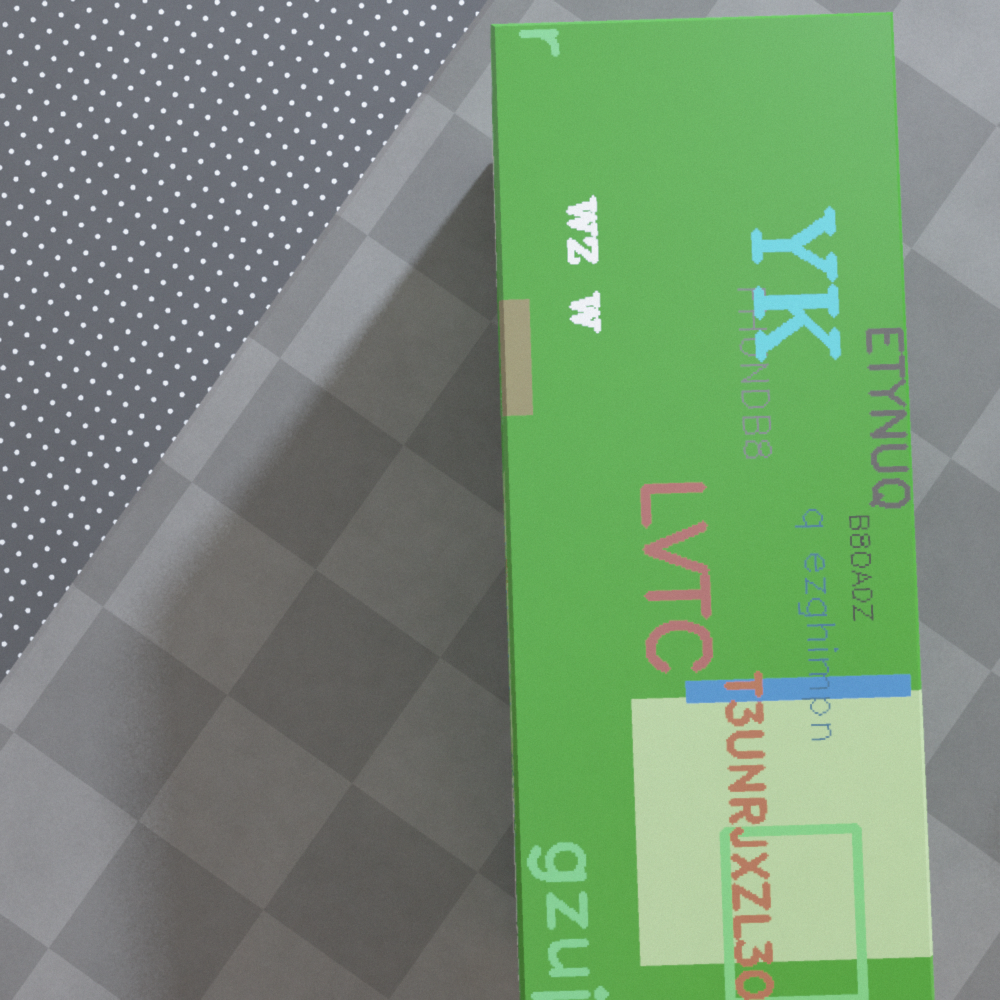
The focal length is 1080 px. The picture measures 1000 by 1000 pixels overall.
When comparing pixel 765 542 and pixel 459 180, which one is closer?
pixel 765 542

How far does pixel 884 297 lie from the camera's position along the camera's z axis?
189 mm

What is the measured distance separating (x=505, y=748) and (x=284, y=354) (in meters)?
0.108

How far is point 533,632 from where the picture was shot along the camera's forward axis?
0.187 m

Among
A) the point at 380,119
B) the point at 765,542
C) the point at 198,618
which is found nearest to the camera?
the point at 765,542

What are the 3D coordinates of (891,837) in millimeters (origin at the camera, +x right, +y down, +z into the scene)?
(68, 58, 186)

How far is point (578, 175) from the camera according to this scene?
0.623ft

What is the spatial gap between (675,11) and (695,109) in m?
0.087

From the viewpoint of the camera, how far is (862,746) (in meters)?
0.187

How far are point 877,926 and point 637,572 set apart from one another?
7.4 centimetres

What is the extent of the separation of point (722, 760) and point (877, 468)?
0.058m

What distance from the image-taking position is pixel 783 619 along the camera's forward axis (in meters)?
0.188

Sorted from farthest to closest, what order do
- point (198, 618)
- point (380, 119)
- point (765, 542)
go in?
point (380, 119) → point (198, 618) → point (765, 542)

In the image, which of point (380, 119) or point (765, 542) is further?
point (380, 119)

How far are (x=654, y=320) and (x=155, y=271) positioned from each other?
0.772 meters

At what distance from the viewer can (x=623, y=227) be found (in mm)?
190

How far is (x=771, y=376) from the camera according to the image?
0.619 feet

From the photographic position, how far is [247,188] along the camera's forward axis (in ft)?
2.892

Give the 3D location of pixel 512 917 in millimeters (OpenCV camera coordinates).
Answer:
(3, 99, 255)

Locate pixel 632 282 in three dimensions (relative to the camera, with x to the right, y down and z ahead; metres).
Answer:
(0.023, -0.038, 0.189)

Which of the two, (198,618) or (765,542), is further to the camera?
(198,618)

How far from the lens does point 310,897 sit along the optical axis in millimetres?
255
